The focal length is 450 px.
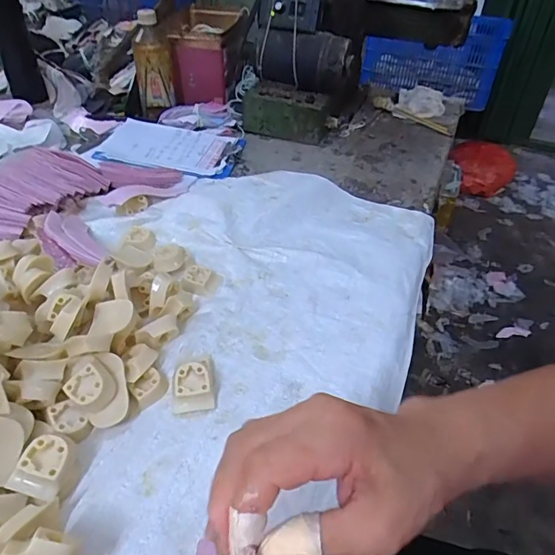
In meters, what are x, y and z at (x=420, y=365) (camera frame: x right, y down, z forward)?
(0.417, 0.256, 1.311)

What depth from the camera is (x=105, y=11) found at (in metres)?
2.282

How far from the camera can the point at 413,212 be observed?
650mm

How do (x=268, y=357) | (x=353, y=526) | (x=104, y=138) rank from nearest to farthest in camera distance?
1. (x=353, y=526)
2. (x=268, y=357)
3. (x=104, y=138)

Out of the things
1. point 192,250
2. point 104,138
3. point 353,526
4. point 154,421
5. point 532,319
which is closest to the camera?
point 353,526

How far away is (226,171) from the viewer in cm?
72.3

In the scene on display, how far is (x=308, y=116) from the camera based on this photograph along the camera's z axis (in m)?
0.775

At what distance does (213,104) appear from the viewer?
2.769 ft

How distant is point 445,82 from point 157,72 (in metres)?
1.554

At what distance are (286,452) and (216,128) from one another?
72.7 cm

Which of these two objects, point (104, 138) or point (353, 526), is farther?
point (104, 138)

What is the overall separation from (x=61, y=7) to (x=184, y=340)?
109.3 cm

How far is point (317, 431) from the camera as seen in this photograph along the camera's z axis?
0.670ft

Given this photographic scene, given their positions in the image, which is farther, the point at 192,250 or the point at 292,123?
the point at 292,123

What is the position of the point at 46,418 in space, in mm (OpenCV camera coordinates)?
(-197, 120, 383)

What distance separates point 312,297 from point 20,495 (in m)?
0.329

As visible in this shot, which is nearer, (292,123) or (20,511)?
(20,511)

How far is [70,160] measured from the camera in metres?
0.608

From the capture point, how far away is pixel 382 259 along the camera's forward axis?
56.6cm

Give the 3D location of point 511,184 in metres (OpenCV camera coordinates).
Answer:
(1.064, -0.424, 2.049)

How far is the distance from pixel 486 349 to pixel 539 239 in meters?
0.708

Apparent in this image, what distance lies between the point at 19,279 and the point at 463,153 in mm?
1881

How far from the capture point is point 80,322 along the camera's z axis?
45.7cm
